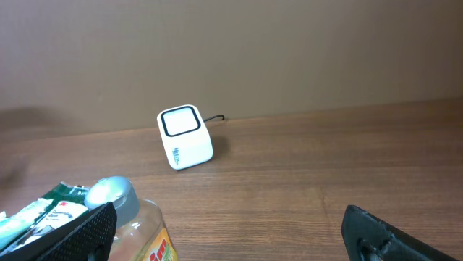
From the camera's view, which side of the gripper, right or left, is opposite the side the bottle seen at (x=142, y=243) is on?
Right
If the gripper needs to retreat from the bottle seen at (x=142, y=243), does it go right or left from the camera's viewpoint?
Right
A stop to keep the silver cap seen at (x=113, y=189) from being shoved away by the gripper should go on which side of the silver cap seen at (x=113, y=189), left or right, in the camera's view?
Left
